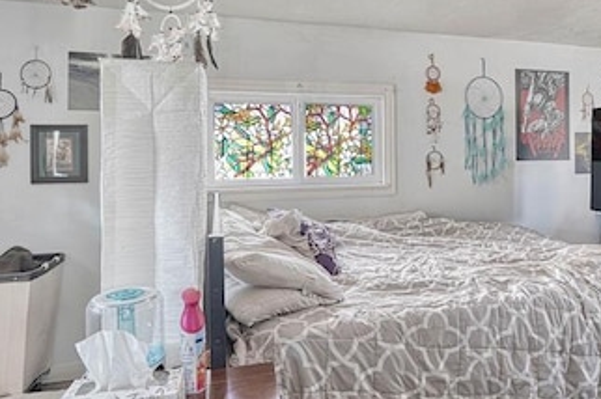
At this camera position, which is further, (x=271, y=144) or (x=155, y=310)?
(x=271, y=144)

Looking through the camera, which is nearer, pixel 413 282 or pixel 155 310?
pixel 155 310

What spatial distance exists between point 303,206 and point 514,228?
4.94ft

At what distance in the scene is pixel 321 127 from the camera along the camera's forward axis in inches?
146

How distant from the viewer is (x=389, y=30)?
3.65 m

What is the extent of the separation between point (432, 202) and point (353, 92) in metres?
1.06

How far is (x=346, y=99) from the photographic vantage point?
145 inches

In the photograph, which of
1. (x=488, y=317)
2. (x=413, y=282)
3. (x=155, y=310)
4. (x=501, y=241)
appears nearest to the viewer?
(x=155, y=310)

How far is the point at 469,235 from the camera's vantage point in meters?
3.30

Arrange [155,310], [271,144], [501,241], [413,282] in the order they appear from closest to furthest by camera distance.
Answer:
1. [155,310]
2. [413,282]
3. [501,241]
4. [271,144]

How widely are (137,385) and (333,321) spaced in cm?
78

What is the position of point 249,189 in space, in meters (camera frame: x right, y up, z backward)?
(-0.32, 0.09, -3.62)

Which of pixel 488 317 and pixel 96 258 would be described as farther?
pixel 96 258

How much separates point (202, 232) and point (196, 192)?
0.13 meters

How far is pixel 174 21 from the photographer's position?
1.51 m

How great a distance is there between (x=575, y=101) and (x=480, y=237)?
1806 mm

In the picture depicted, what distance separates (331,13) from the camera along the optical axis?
325cm

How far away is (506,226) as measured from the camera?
3.38 meters

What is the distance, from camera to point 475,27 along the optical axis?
3.43 metres

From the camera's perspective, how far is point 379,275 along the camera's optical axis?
239cm

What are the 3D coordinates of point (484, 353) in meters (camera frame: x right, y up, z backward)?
(0.67, -0.55, -1.79)

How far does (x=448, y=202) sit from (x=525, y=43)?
1.51 meters

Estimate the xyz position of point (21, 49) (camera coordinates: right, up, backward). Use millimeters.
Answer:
(-1633, 925, -3267)
